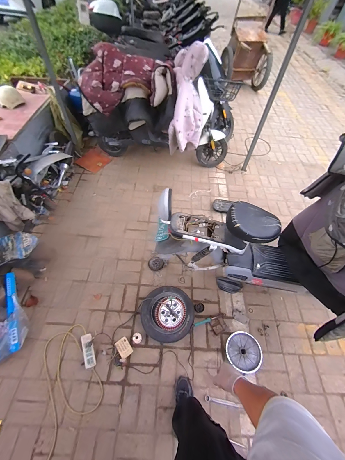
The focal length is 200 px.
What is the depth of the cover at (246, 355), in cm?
122.0
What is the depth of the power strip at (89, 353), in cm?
120.2
